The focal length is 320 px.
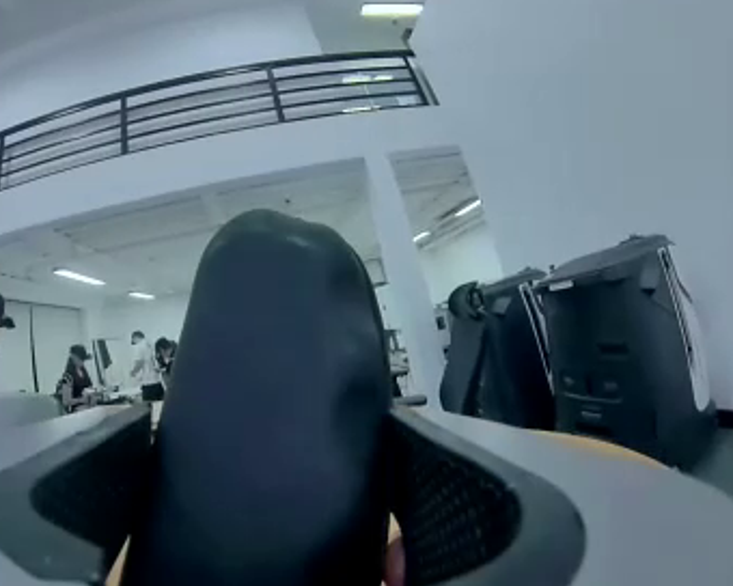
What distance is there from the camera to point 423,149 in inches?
106.20

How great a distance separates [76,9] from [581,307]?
4954 mm

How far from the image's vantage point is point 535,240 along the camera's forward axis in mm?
2294

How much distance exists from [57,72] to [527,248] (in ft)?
15.642

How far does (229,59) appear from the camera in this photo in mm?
2548

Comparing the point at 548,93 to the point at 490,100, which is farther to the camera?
the point at 490,100

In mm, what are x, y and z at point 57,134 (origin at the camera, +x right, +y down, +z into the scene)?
(-2774, -1425, 1890)

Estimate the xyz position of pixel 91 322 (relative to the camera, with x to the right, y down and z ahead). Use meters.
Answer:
(-5.098, 0.725, 4.794)

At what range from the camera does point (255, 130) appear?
2272 mm

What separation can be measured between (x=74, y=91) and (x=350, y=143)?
286.5cm

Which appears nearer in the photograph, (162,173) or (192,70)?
(162,173)

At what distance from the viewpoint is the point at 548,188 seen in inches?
80.49

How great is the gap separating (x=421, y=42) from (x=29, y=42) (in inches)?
171.85

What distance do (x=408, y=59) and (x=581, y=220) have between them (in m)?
2.488

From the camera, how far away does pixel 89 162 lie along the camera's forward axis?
1.949 meters

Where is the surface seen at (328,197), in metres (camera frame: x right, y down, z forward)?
(-0.413, -1.114, 3.688)

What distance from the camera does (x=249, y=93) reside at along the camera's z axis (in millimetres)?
2521

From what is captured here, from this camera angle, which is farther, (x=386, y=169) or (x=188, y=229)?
(x=188, y=229)

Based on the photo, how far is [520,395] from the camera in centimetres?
188.1

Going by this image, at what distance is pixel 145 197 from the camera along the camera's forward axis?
1991 mm

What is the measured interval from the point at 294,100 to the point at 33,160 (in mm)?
2595
